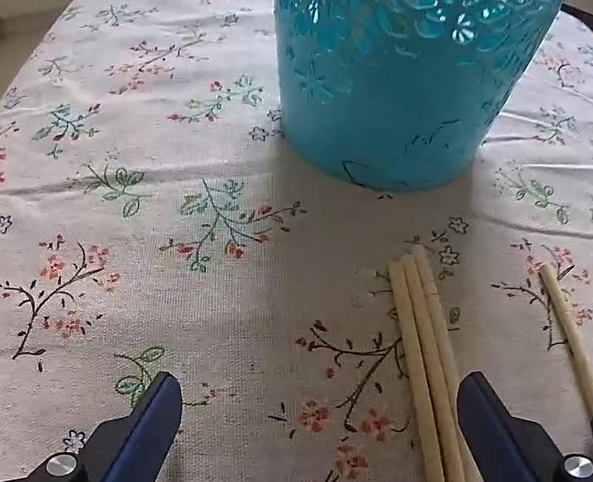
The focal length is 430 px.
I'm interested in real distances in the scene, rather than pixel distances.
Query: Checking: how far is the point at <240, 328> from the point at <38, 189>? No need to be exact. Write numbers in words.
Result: one hundred twenty millimetres
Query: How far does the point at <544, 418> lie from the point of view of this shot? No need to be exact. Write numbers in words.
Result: one hundred twenty-nine millimetres
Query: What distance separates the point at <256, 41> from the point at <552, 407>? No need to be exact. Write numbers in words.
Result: two hundred fifty-five millimetres
